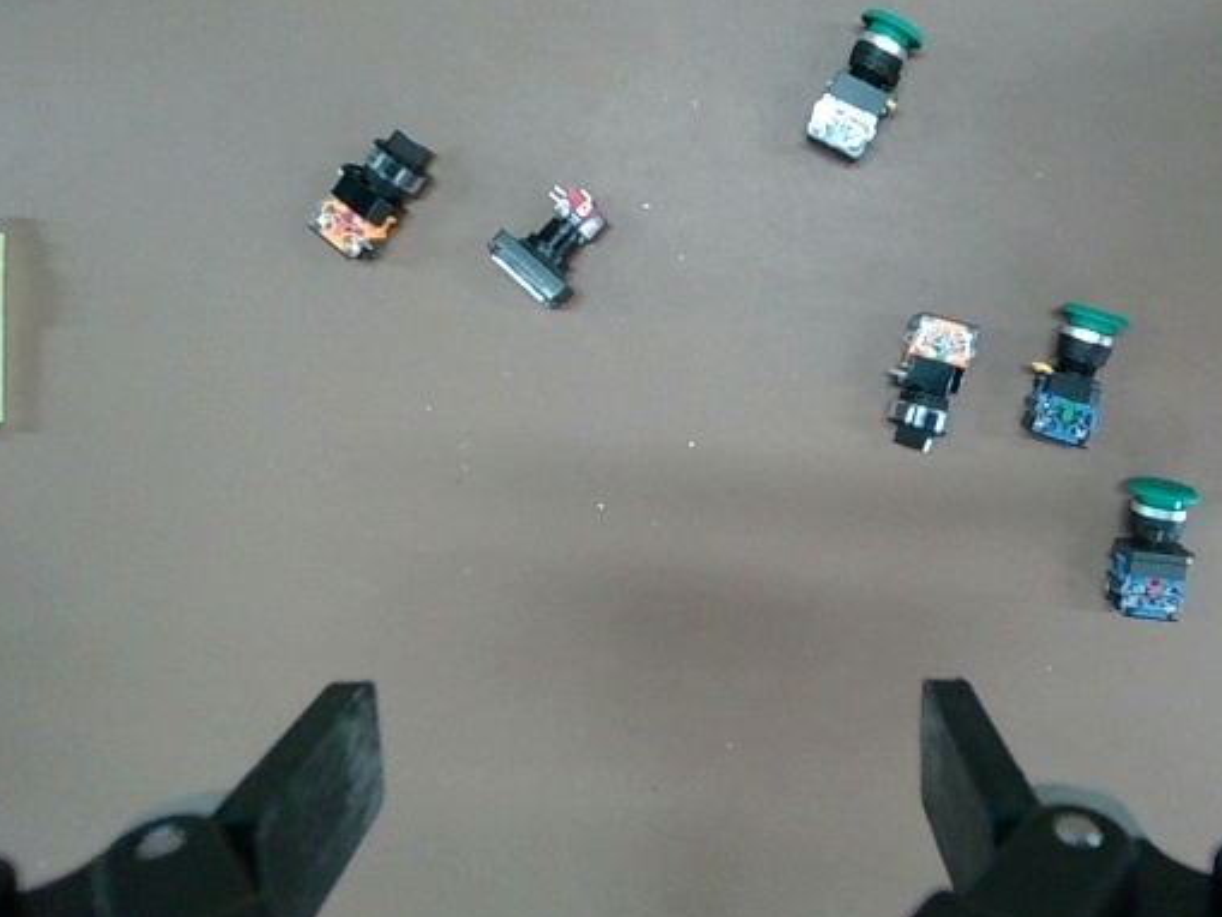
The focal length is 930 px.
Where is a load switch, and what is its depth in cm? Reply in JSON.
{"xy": [366, 205], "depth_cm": 53.2}
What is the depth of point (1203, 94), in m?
0.53
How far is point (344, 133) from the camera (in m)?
0.56
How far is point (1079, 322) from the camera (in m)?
0.52
